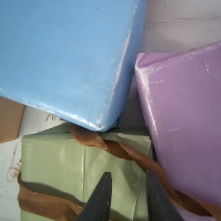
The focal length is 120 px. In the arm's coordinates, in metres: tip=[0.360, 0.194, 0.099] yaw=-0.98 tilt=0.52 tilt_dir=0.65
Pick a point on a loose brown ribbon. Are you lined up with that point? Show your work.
Loose brown ribbon: pixel (121, 148)
Going straight down, the gripper lands at: (128, 170)
Gap right in the picture ≈ -0.006 m
Gap up in the picture ≈ 0.018 m
Picture right, in the arm's axes = (cos(yaw), sin(yaw)) = (cos(-0.98), sin(-0.98)) = (0.557, -0.830)
Picture up, in the arm's axes = (-sin(yaw), cos(yaw)) = (0.830, 0.557)
Move = gap right · picture right + gap up · picture up = -0.006 · (0.557, -0.830) + 0.018 · (0.830, 0.557) = (0.012, 0.015) m
New position = tip + move = (0.360, 0.194) + (0.012, 0.015) = (0.372, 0.209) m
Length of the move = √(0.012² + 0.015²) = 0.019 m
Lined up (within 0.02 m)? 0.019 < 0.02, so yes
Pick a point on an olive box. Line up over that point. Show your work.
Olive box: pixel (59, 158)
Going straight down, the gripper lands at: (128, 170)
Gap right in the picture ≈ -0.063 m
Gap up in the picture ≈ 0.008 m
Picture right, in the arm's axes = (cos(yaw), sin(yaw)) = (cos(-0.98), sin(-0.98)) = (0.557, -0.830)
Picture up, in the arm's axes = (-sin(yaw), cos(yaw)) = (0.830, 0.557)
Move = gap right · picture right + gap up · picture up = -0.063 · (0.557, -0.830) + 0.008 · (0.830, 0.557) = (-0.028, 0.057) m
New position = tip + move = (0.360, 0.194) + (-0.028, 0.057) = (0.332, 0.251) m
Length of the move = √((-0.028)² + 0.057²) = 0.064 m
Lined up before moving (within 0.02 m)? 0.064 ≥ 0.02, so no
